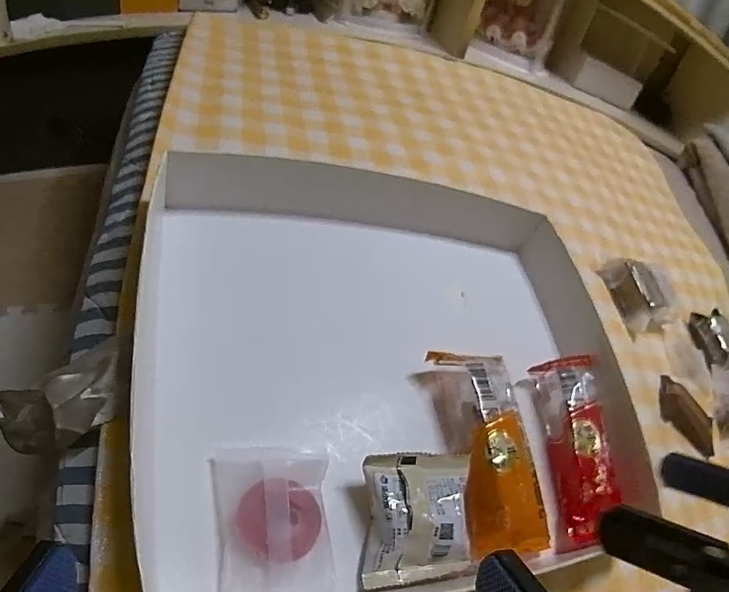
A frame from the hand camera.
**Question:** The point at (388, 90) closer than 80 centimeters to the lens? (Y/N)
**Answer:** Y

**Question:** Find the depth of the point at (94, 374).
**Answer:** It's about 22.0 centimeters away.

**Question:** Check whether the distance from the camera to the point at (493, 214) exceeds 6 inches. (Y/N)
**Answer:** Y

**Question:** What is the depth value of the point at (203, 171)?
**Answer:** Roughly 30.8 centimeters.

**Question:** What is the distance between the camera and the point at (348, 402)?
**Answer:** Somewhere near 27.5 centimeters.

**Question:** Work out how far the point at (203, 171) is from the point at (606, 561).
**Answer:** About 38.9 centimeters, straight-line.

